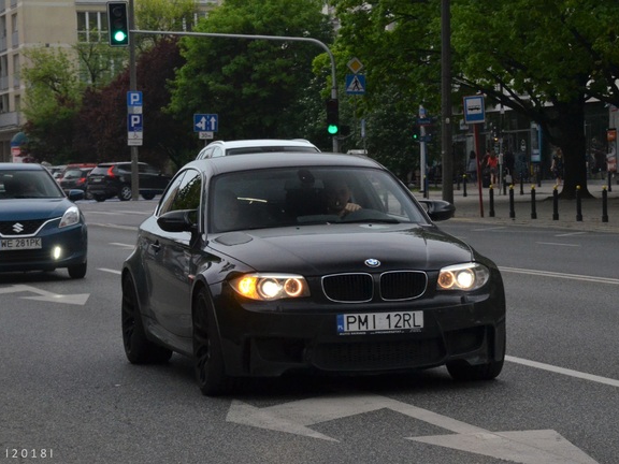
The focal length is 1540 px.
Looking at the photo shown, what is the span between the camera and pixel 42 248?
19.2 metres

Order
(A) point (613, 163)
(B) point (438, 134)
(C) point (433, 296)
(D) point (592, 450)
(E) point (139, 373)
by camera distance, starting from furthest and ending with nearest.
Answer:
(B) point (438, 134) > (A) point (613, 163) > (E) point (139, 373) > (C) point (433, 296) > (D) point (592, 450)

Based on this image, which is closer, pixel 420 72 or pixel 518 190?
pixel 420 72

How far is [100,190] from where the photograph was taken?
66739 mm

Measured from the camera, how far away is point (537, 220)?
34.3 meters

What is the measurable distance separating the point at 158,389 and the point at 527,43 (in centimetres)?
3028

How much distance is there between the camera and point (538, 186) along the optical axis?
203 feet

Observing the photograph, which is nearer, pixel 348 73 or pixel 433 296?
pixel 433 296

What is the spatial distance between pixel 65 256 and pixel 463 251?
442 inches

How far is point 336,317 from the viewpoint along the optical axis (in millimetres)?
8335

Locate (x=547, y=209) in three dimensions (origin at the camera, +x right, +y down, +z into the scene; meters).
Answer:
(6.10, -0.56, 39.47)

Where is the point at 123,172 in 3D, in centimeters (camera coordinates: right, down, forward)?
(-820, -262, 6780)

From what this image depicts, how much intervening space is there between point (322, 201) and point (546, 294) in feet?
21.4

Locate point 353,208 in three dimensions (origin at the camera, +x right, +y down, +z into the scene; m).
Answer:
(0.27, -0.14, 9.65)

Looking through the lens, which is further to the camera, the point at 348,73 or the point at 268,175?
the point at 348,73

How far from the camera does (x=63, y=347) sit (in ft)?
38.5

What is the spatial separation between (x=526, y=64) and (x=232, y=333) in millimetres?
31559

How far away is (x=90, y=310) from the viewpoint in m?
14.9

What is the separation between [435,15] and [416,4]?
1.19m

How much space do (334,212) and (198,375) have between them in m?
1.40

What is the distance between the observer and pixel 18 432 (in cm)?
775

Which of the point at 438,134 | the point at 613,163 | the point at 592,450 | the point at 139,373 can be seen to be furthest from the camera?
the point at 438,134

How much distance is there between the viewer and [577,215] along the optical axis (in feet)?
110
